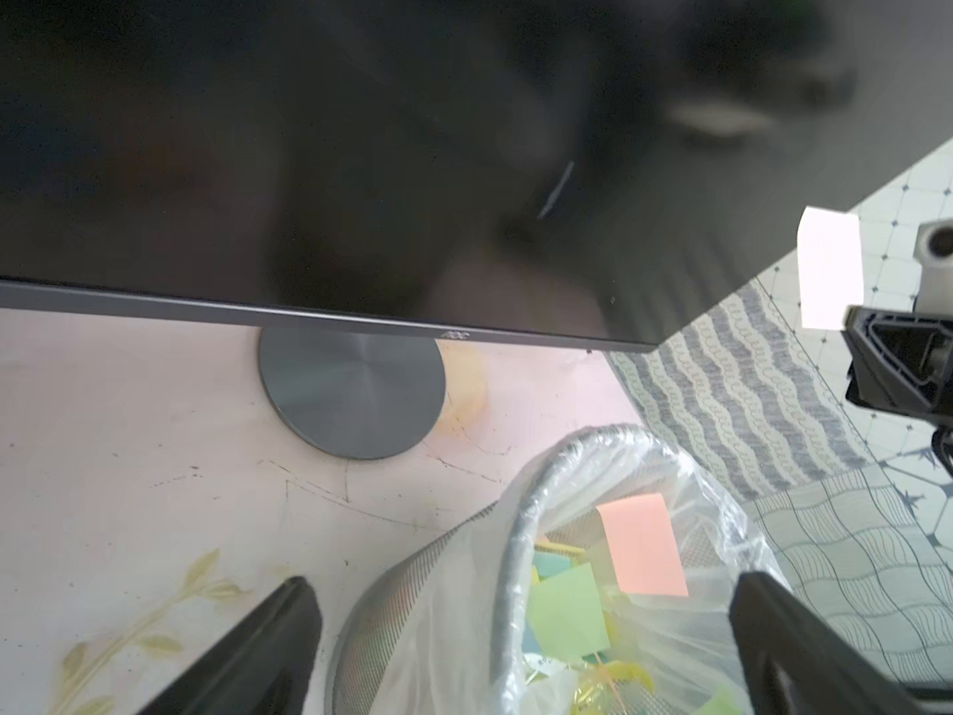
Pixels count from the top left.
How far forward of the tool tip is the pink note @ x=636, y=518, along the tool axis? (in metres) 0.171 metres forward.
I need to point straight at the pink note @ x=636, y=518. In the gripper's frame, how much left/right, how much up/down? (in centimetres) 7.7 centimetres to the right, then 15.9 centimetres down.
